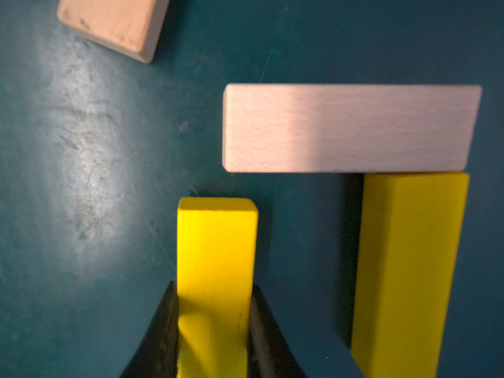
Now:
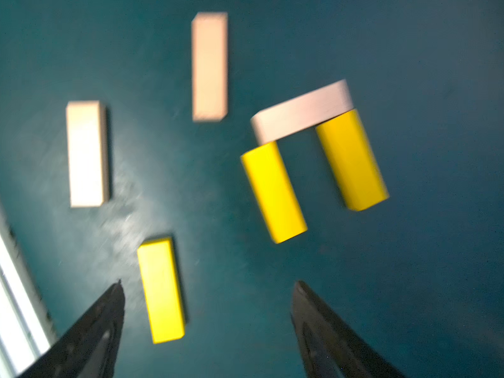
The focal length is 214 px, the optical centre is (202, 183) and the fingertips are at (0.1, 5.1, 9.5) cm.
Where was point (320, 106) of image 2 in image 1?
[400, 133]
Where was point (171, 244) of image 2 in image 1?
out of view
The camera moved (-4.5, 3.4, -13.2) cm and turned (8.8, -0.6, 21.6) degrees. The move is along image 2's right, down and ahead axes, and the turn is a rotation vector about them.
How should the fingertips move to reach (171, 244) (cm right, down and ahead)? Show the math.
Same point in image 1: out of view, so can't triangulate
Depth by eye ≈ 21.8 cm
Right of the camera ≈ -3.2 cm
Down from the camera ≈ 5.8 cm
Offset = (right, down, depth) − fingertips = (-3.2, 5.8, 21.8) − (0.1, 5.1, 9.5) = (-3.3, 0.7, 12.3) cm
Between the fingers? no
